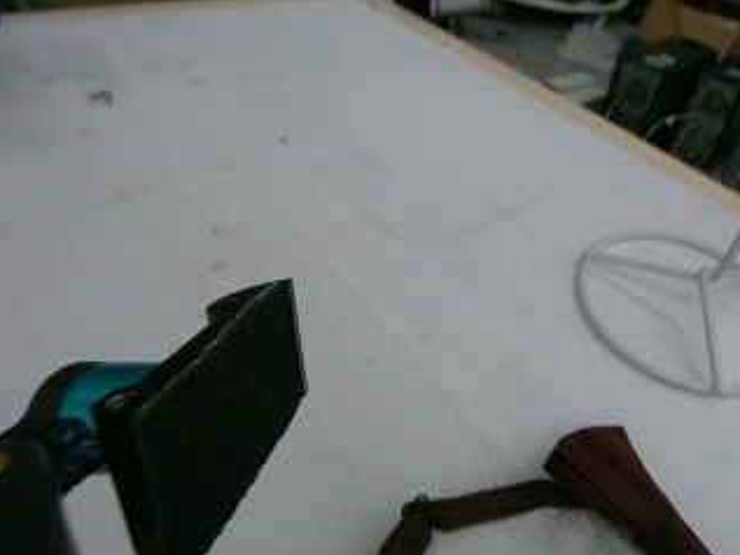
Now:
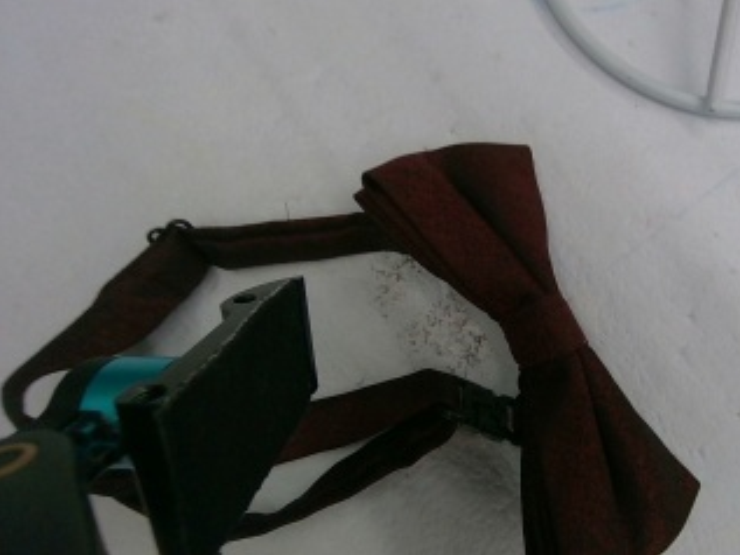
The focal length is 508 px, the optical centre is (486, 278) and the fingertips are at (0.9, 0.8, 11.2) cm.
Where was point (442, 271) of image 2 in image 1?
[610, 512]
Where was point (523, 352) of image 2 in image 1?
out of view
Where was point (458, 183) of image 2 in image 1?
[598, 453]
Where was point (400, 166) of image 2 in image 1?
[567, 444]
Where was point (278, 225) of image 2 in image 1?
[485, 493]
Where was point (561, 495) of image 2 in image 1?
out of view
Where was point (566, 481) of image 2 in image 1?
out of view
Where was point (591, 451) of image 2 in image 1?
out of view
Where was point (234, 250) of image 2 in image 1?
[455, 515]
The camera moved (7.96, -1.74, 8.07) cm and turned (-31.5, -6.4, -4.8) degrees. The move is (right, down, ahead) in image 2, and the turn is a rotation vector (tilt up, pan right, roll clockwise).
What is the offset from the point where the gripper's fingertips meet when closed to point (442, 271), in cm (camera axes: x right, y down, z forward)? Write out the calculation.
Same point in image 1: (610, 512)
Lens distortion: small
With the camera's turn undone = (610, 512) rotated by (31.5, 6.4, 4.8) degrees = (651, 231)
Disparity in x = 651 - 442 = 209 px
Pixels from centre = 651 - 486 = 165 px
Depth = (focal length · move right - pixels from centre · move ahead) / disparity = (508 · 7.96 - 165 · 8.07) / 209 = (4043.68 - 1331.55) / 209 = 2712.13 / 209 = 13.0 cm
Right of the camera = (x - centre x) · depth / focal length = (442 - 486) · 13.0 / 508 = -1.1 cm
Down from the camera = (y - centre y) · depth / focal length = (271 - 278) · 13.0 / 508 = -0.2 cm
Offset = (right, down, depth) - fingertips = (-1.1, -0.2, 13.0) - (0.9, 0.8, 11.2) = (-2.0, -1.0, 1.8) cm
Would the fingertips close on that exact spot? no
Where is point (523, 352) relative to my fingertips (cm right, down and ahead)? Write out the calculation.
Same point in image 1: out of view, so can't triangulate
Depth by eye ≈ 13.3 cm
Right of the camera = (x - centre x) · depth / focal length = (523 - 486) · 13.3 / 508 = 1.0 cm
Down from the camera = (y - centre y) · depth / focal length = (352 - 278) · 13.3 / 508 = 1.9 cm
Offset = (right, down, depth) - fingertips = (1.0, 1.9, 13.3) - (0.9, 0.8, 11.2) = (0.1, 1.1, 2.1) cm
Would the fingertips close on that exact spot? no
